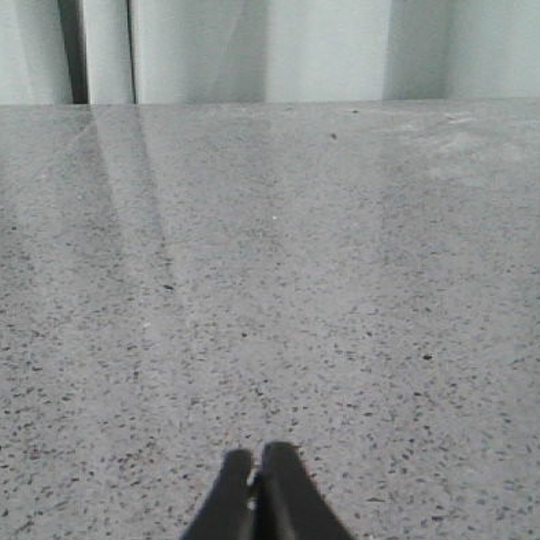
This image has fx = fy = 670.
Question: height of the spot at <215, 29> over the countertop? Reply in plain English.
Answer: Its height is 64 mm.

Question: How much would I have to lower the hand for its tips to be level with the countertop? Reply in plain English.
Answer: The drop is 68 mm.

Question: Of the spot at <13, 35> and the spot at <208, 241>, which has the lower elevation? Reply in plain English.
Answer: The spot at <208, 241> is lower.

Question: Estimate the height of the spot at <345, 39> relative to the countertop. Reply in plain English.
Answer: Its height is 53 mm.

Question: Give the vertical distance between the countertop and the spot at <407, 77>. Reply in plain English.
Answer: Its height is 17 mm.

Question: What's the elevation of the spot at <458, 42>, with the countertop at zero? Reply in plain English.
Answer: It's 46 mm up.

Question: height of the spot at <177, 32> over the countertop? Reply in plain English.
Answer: It's 63 mm up.

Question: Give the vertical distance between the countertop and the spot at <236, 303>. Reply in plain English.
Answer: Its height is 0 mm.

